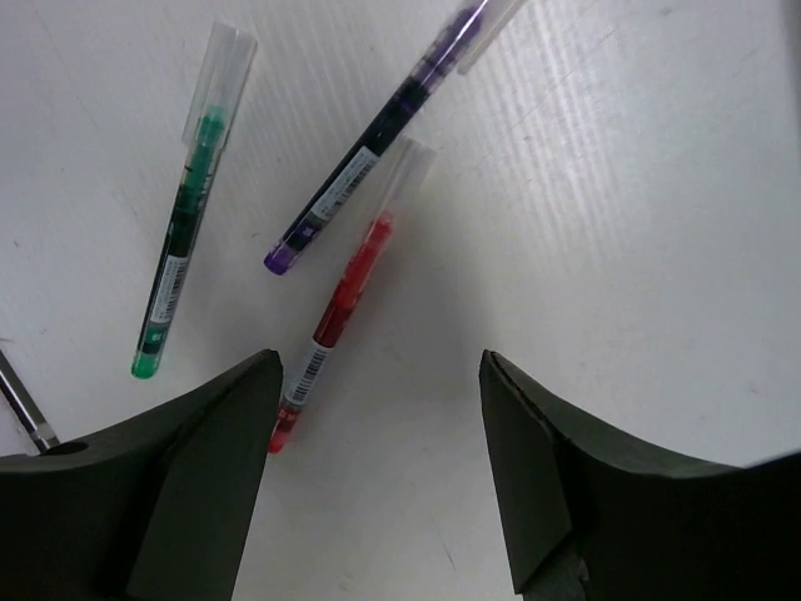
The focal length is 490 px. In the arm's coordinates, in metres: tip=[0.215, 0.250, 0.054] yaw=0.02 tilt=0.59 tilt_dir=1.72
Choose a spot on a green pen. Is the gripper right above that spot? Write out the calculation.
Green pen: at (229, 53)
Where the gripper would land: (395, 314)
Error right in the image ~ -0.057 m
Error up in the image ~ 0.094 m
Image right, in the arm's axes = (cos(yaw), sin(yaw)) = (cos(0.02), sin(0.02)) = (1.000, 0.020)
Image up, in the arm's axes = (-sin(yaw), cos(yaw)) = (-0.020, 1.000)
Move = error right * image right + error up * image up = -0.057 * (1.000, 0.020) + 0.094 * (-0.020, 1.000) = (-0.059, 0.093) m
Target = tip + move = (0.215, 0.250) + (-0.059, 0.093) = (0.156, 0.343) m
Length of the move = sqrt((-0.059)**2 + 0.093**2) = 0.110 m
Lined up (within 0.02 m)? 0.110 >= 0.02, so no
